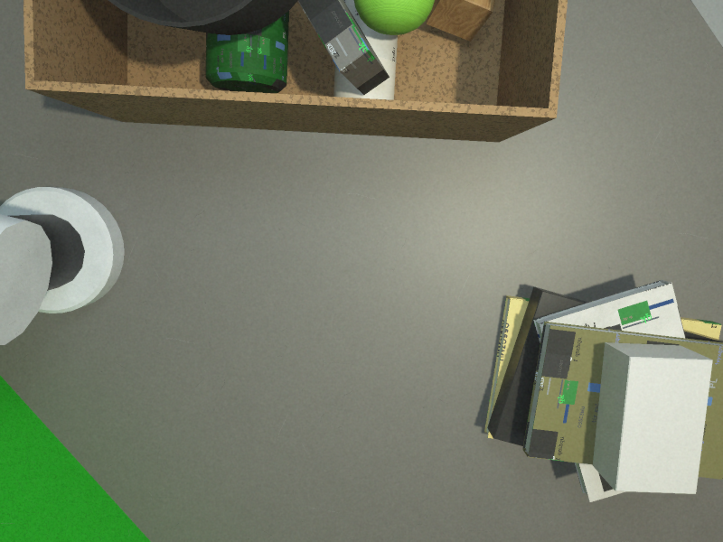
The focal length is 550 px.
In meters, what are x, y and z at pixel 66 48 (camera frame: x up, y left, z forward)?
(0.183, 0.243, 0.450)

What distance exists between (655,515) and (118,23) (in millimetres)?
796

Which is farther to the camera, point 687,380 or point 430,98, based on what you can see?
point 430,98

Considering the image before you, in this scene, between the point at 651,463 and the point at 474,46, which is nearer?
the point at 651,463

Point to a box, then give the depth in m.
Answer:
(652,417), 0.485 m

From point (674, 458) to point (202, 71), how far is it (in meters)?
0.588

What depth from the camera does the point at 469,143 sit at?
0.584 meters

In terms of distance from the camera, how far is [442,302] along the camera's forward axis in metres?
0.605

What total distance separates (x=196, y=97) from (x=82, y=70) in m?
0.144

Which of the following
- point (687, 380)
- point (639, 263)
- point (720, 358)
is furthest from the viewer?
point (639, 263)

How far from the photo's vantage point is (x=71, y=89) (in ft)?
1.345

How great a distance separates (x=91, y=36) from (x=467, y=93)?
1.194ft

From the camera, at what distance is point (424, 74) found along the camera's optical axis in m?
0.571

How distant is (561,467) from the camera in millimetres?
631

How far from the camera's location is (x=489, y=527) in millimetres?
639

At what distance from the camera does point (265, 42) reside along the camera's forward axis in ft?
1.637

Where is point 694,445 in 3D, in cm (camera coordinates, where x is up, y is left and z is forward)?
(-15.6, -29.7, 48.8)

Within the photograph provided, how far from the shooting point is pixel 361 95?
515mm
